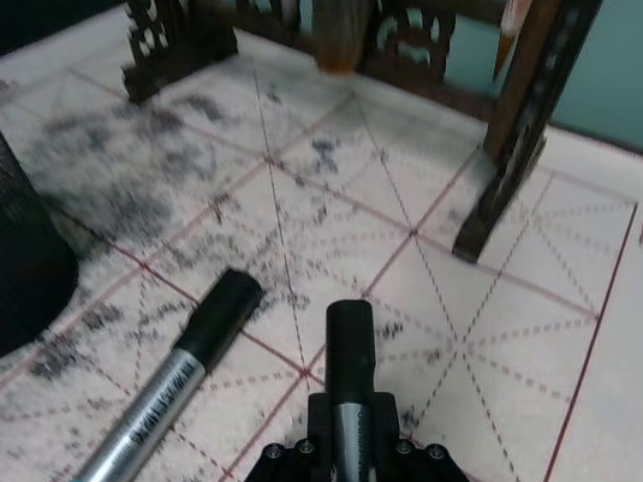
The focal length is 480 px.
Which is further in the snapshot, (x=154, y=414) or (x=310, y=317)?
(x=310, y=317)

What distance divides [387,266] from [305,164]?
0.10 metres

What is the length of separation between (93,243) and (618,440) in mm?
262

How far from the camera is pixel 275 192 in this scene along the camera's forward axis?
0.28m

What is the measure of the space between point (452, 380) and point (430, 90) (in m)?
0.15

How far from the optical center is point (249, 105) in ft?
1.14

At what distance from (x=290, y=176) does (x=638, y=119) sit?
0.24m

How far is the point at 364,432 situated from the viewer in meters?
0.15

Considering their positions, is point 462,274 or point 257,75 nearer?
point 462,274

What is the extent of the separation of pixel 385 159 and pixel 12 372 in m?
0.23

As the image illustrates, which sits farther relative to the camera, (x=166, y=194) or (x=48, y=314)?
(x=166, y=194)

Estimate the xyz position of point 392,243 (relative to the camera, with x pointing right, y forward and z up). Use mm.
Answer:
(38, 256, -1)

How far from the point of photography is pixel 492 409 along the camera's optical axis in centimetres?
19.3

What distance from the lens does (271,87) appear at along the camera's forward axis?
0.36 metres

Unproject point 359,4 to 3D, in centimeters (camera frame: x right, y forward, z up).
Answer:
(1.9, 23.1, 11.4)

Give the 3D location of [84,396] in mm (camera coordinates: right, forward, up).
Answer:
(-98, 194, -64)

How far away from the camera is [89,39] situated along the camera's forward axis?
413 mm

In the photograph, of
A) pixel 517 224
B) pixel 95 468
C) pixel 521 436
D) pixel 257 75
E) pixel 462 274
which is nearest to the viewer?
pixel 95 468

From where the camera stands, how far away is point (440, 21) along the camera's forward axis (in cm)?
23.5

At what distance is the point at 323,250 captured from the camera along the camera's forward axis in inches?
9.90

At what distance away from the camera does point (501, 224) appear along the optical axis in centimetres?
26.8

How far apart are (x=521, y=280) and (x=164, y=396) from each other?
0.583 feet

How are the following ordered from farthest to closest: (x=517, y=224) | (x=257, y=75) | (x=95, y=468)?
(x=257, y=75) > (x=517, y=224) > (x=95, y=468)
